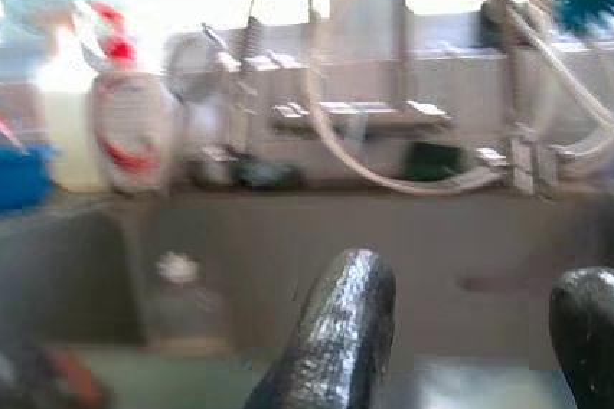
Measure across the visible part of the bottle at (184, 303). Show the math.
Real size ≈ 7.0 cm
Endpoints: (153, 303), (225, 303)
Apparent size = 225 - 153 = 72 px
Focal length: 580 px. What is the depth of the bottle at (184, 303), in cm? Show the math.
Distance from the camera = focal length · real size / apparent size = 580 · 7.0 / 72 = 56.4 cm
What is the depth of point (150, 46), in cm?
62.6
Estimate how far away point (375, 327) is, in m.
0.076
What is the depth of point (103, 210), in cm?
60.0
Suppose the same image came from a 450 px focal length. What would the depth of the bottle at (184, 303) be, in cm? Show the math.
Distance from the camera = focal length · real size / apparent size = 450 · 7.0 / 72 = 43.8 cm
